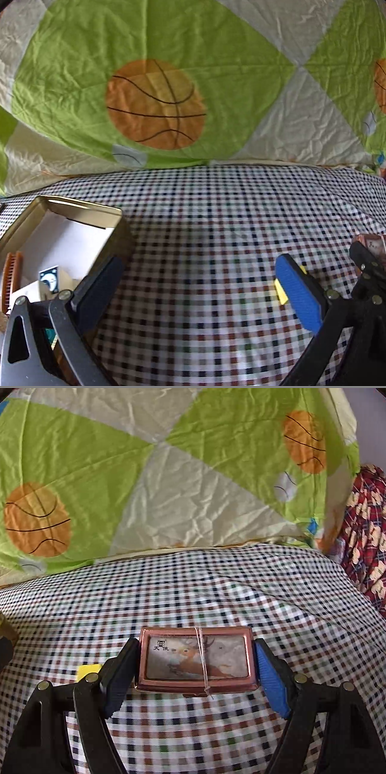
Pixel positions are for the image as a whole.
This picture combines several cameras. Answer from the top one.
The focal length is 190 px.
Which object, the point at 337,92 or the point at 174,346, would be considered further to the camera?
the point at 337,92

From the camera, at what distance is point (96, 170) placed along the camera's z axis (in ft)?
1.13

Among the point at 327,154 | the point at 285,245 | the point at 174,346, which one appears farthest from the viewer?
the point at 327,154

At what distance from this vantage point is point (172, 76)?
227mm

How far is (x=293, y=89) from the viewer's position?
0.24m

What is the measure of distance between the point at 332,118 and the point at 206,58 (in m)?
0.27

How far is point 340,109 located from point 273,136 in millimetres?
174

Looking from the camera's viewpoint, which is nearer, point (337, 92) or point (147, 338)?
point (147, 338)

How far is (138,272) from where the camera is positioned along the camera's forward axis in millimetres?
186

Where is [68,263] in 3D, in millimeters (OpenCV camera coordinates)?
(-160, 88, 185)

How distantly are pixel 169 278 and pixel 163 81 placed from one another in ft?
0.85

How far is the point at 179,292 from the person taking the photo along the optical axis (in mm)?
166

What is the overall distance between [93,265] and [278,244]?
0.21 meters

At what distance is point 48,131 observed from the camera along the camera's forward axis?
25.7cm

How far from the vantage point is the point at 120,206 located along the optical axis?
27.5cm

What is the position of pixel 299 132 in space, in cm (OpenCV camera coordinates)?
(20.1, -11.9, 29.4)

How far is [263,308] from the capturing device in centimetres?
14.4
